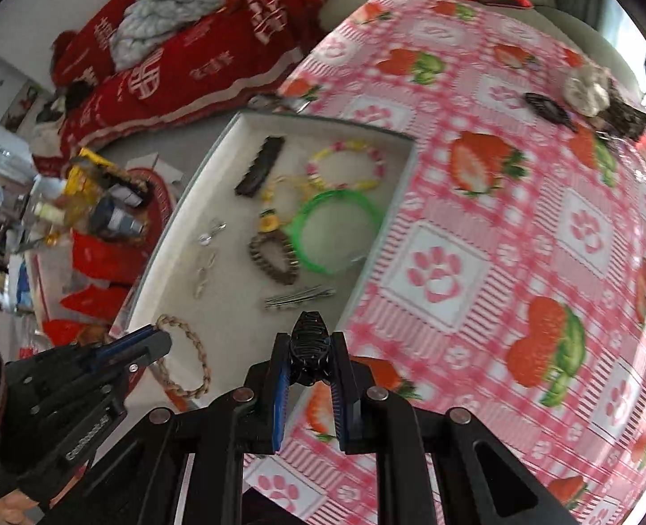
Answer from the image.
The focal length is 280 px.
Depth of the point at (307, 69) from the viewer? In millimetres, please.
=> 316 mm
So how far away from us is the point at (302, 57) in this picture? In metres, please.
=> 0.770 m
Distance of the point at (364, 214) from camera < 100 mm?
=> No
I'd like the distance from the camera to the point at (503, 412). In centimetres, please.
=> 16.2 cm
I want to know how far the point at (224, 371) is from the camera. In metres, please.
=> 0.232 m
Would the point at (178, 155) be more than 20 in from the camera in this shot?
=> Yes
